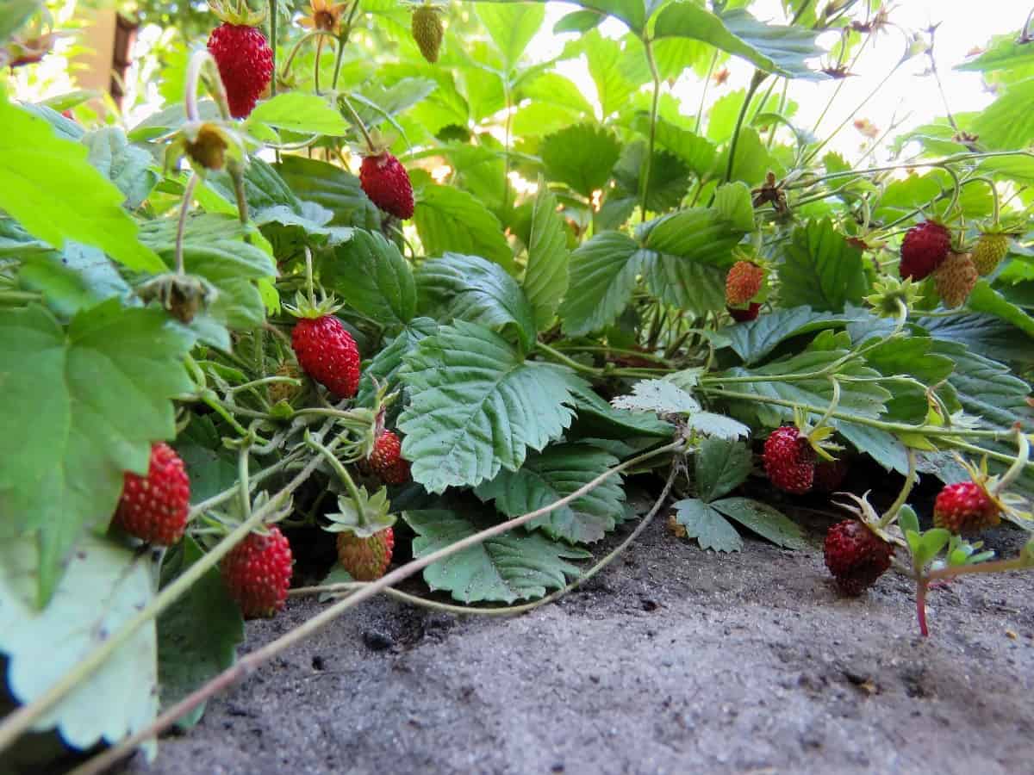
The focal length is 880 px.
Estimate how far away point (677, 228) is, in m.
0.249
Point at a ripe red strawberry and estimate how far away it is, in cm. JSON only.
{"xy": [156, 499], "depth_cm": 13.1}
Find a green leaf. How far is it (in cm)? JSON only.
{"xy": [196, 635], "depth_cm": 14.6}
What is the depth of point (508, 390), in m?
0.209
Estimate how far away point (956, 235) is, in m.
0.238
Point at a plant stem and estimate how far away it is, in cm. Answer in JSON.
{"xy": [651, 130], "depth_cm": 26.3}
